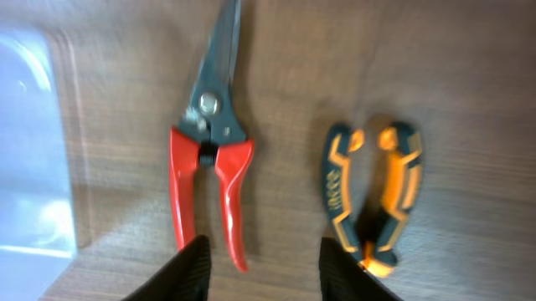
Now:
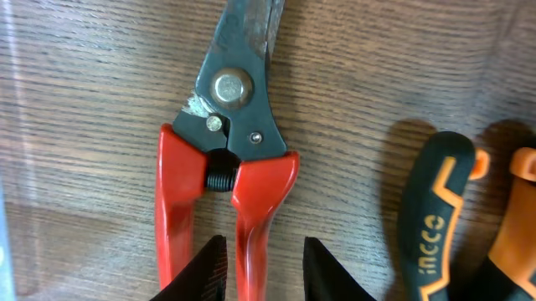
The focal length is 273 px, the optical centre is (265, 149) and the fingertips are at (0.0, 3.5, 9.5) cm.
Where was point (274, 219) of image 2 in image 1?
[245, 183]
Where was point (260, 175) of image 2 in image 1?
[231, 153]
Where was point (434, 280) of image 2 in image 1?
[339, 213]
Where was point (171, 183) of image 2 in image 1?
[177, 162]
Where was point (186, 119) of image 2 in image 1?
[185, 122]
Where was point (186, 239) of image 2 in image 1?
[189, 199]
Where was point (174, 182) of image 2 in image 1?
[179, 161]
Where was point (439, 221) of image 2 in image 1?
[335, 175]
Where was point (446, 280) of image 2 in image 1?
[348, 212]
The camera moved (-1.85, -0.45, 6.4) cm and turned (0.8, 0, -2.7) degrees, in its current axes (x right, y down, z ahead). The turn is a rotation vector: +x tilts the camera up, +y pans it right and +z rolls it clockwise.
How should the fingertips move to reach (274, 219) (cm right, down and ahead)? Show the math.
Match in image 1: (245, 183)
Lens distortion: small
Without the rotation = (245, 183) rotated by (-0.8, 0, 2.7) degrees = (243, 186)
Shift in y = 186 - 219 = -33 px
Pixels from centre = 186 - 149 = 37 px
Depth = (focal length × move down - pixels from centre × move ahead) / shift = (273 × (-0.45) - 37 × 6.4) / (-33) = (-122.85 - 236.8) / (-33) = -359.65 / (-33) = 10.9 cm
Right of the camera = (x - centre x) × depth / focal length = (274 - 265) × 10.9 / 273 = 0.4 cm
Down from the camera = (y - centre y) × depth / focal length = (219 - 149) × 10.9 / 273 = 2.8 cm
From the fingertips = (right, down, depth) - fingertips = (0.4, 2.8, 10.9) - (0.0, 3.5, 9.5) = (0.4, -0.7, 1.4) cm
Would the fingertips close on that exact spot? no
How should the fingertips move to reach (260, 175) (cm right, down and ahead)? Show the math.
Match in image 1: (231, 153)
Lens distortion: small
Without the rotation = (231, 153) rotated by (-0.8, 0, 2.7) degrees = (231, 155)
Shift in x = 231 - 260 = -29 px
Pixels from centre = 231 - 265 = -34 px
Depth = (focal length × move right - pixels from centre × move ahead) / shift = (273 × (-1.85) - (-34) × 6.4) / (-29) = (-505.05 - (-217.6)) / (-29) = -287.45 / (-29) = 9.9 cm
Right of the camera = (x - centre x) × depth / focal length = (260 - 265) × 9.9 / 273 = -0.2 cm
Down from the camera = (y - centre y) × depth / focal length = (175 - 149) × 9.9 / 273 = 0.9 cm
From the fingertips = (right, down, depth) - fingertips = (-0.2, 0.9, 9.9) - (0.0, 3.5, 9.5) = (-0.2, -2.6, 0.4) cm
Would the fingertips close on that exact spot? no
